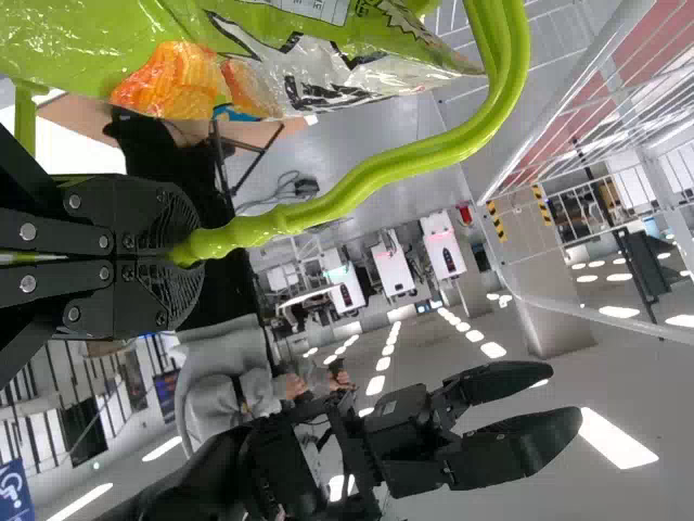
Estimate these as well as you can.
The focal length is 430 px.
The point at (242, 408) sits 1.405m from the camera.
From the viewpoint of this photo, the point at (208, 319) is 1.447m away.
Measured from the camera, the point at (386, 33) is 0.169m away.
